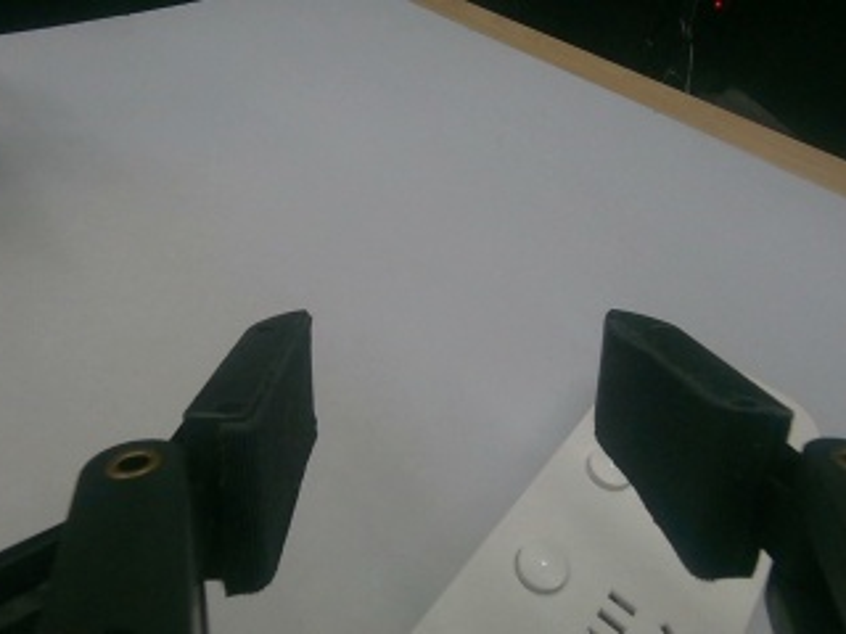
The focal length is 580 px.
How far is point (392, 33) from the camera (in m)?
0.540
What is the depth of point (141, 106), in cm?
41.1
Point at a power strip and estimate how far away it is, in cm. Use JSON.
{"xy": [575, 571], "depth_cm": 16.2}
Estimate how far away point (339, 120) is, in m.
0.412
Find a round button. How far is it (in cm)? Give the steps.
Location: (540, 561)
Edge pixels: (516, 567), (567, 567)
Size in pixels = 567 − 516 = 51 px
Real size ≈ 1.4 cm
Distance = focal length × real size / size in pixels = 580 × 1.4 / 51 = 15.9 cm
